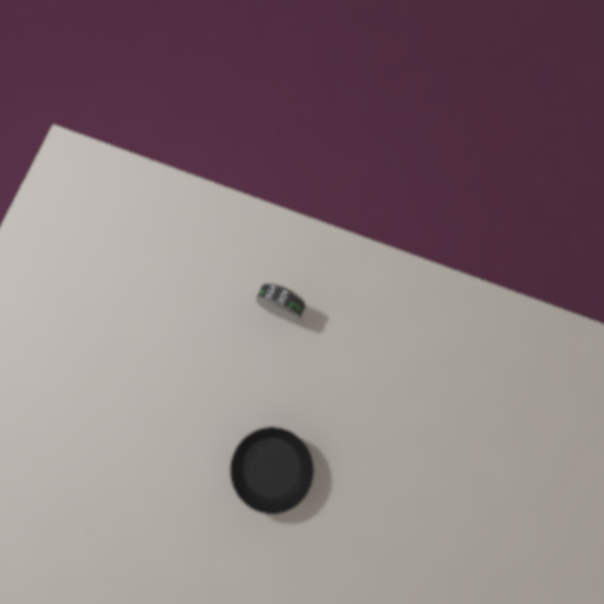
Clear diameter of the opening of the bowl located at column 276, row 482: 13.4cm
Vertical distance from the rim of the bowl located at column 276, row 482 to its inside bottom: 3.7cm
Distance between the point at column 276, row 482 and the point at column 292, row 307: 29.6cm
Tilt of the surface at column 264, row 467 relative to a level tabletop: 0 degrees
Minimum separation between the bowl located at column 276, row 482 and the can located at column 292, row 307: 18.3cm
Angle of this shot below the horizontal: 76 degrees
